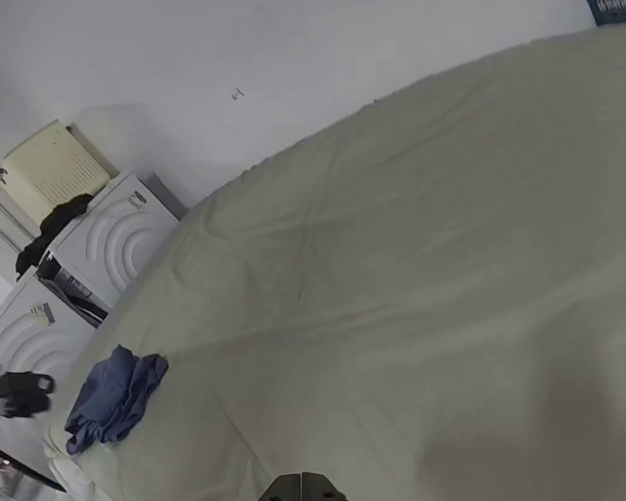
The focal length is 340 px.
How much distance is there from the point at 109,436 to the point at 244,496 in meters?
0.329

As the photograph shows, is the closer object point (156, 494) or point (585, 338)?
point (585, 338)

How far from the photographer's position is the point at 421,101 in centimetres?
73.1

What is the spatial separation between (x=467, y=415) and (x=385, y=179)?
38.0 centimetres

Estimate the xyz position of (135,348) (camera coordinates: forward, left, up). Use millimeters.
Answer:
(618, 363, -185)

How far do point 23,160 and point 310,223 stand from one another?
4.909ft

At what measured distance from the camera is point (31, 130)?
153.7cm

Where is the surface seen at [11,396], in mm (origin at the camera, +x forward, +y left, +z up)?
(376, 491, -202)

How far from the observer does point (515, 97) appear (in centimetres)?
48.5

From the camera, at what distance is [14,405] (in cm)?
38.5

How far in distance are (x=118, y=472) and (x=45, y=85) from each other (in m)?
1.906

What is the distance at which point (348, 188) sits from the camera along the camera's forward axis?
1.817ft

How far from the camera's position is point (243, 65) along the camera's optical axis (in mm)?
1138

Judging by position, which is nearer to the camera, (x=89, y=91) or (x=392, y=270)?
(x=392, y=270)

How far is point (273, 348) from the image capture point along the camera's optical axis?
35.0 centimetres

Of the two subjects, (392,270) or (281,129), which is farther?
(281,129)

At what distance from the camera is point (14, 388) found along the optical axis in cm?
38.2

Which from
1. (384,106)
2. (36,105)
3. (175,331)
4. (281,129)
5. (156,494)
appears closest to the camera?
(156,494)

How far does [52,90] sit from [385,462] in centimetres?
205.2

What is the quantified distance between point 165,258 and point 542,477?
41.79 inches

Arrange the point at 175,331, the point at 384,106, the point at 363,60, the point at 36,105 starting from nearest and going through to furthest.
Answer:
the point at 175,331 → the point at 384,106 → the point at 363,60 → the point at 36,105

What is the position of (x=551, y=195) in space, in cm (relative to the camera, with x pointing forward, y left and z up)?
(28.1, -22.6, 6.5)

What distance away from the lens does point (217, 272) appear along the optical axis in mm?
621
